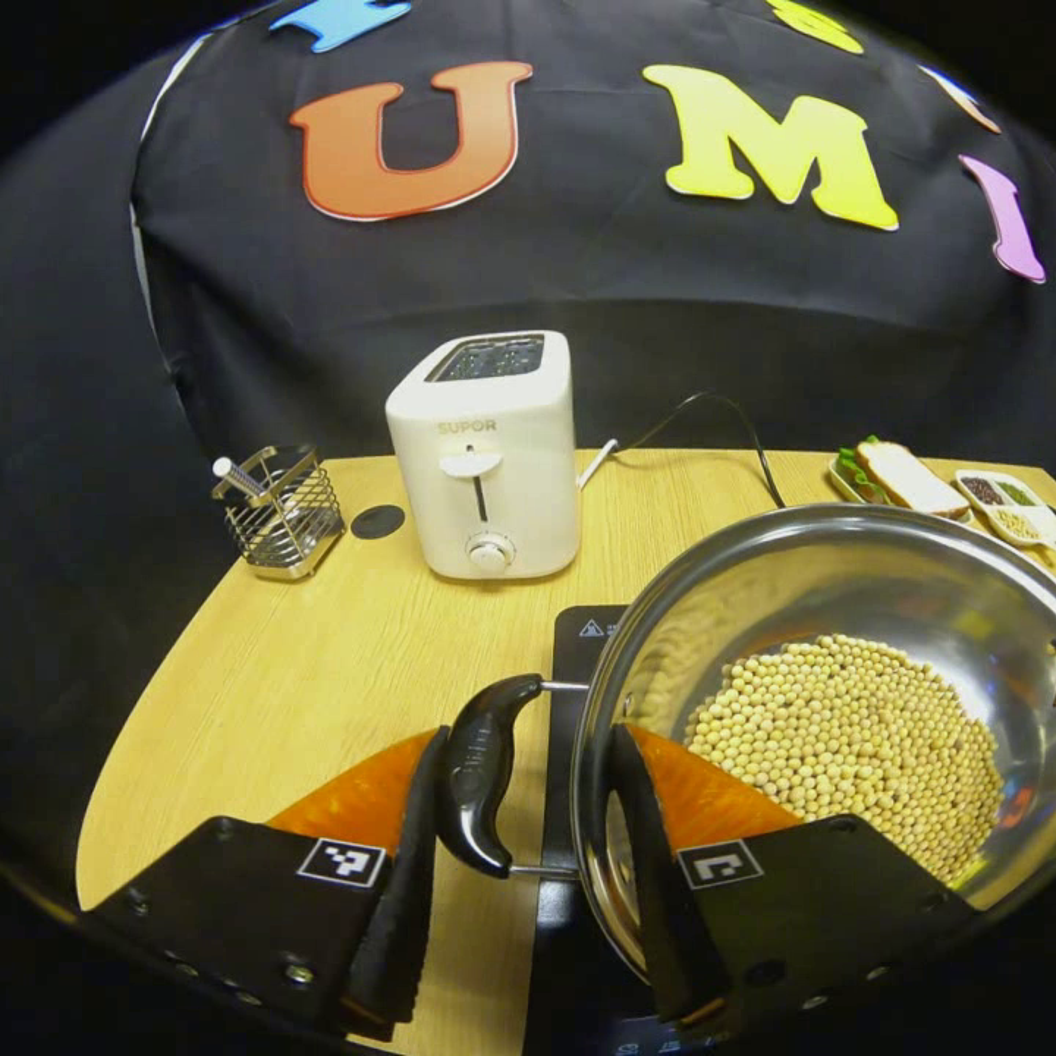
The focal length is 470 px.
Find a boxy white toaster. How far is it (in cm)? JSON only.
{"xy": [475, 408], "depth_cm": 24.6}
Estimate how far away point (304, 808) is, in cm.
8.1
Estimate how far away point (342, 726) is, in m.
0.23
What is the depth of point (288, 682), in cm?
25.7
